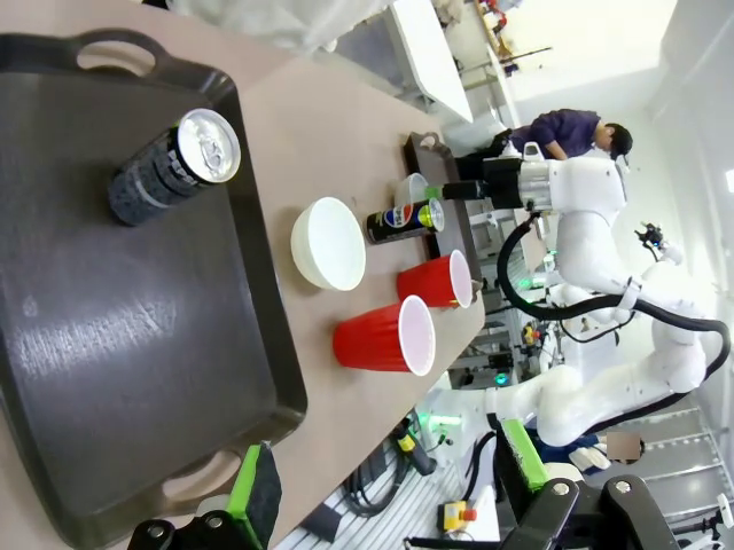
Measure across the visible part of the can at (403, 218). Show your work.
Real size: about 5.0 cm
Edge pixels: (400, 206), (408, 237)
Apparent size = sqrt((408 - 400)^2 + (237 - 206)^2) = 32 px
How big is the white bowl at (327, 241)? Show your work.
Real size: about 10.8 cm
Edge pixels: (328, 197), (328, 289)
Apparent size = 289 - 197 = 92 px
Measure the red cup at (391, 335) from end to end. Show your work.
Real size: about 12.9 cm
Edge pixels: (334, 335), (435, 335)
Apparent size = 435 - 334 = 101 px
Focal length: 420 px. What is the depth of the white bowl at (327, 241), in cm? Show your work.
Depth = focal length * real size / apparent size = 420 * 10.8 / 92 = 49.3 cm
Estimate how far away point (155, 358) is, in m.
0.304
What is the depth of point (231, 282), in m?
0.390
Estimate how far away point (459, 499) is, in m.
1.132
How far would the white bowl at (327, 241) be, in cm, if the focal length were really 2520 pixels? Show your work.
Depth = focal length * real size / apparent size = 2520 * 10.8 / 92 = 295.8 cm
